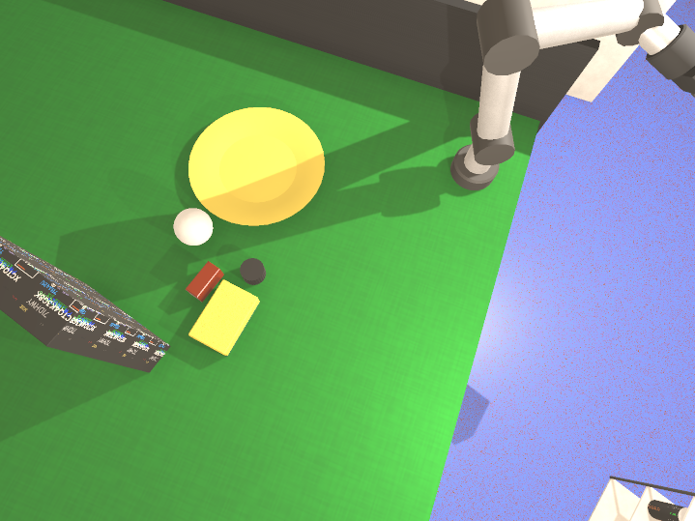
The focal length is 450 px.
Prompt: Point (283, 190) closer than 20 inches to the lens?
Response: no

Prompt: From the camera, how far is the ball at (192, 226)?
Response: about 30.1 inches

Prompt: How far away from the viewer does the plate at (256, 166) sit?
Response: about 34.4 inches

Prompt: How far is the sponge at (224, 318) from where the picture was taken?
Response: about 29.4 inches

